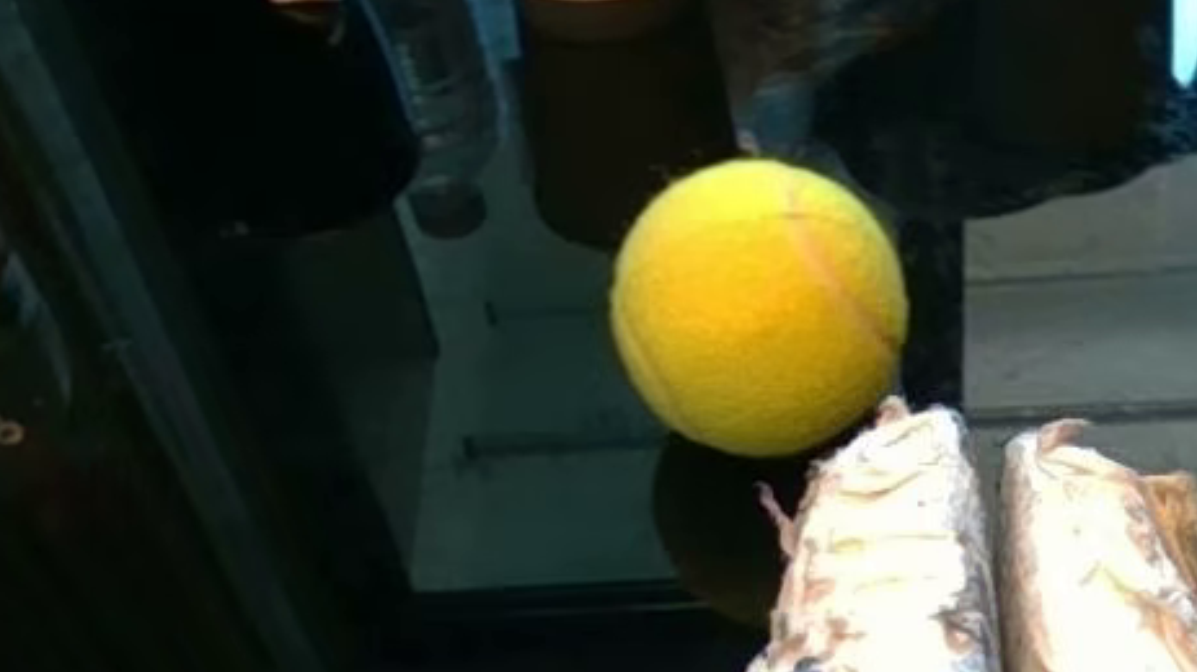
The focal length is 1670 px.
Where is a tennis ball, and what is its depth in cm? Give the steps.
Location: (756, 308)
Opposite edges: (653, 415), (867, 201)
Span in pixels = √((867 − 653)² + (415 − 201)²) = 303 px
Physical span ≈ 6.7 cm
Depth = focal length × physical span ÷ span in pixels = 1670 × 6.7 ÷ 303 = 36.9 cm
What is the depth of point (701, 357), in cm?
35.6
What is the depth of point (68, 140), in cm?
49.3
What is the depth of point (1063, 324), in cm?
42.6
